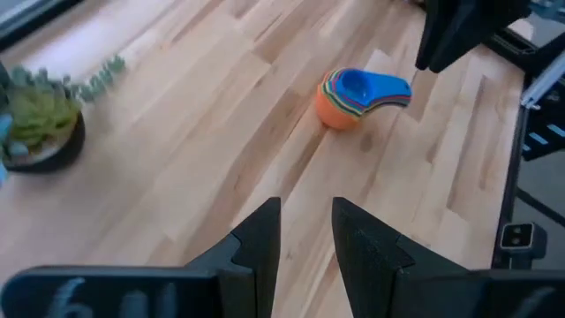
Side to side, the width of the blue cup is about 59 millimetres.
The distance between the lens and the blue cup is 406 millimetres.
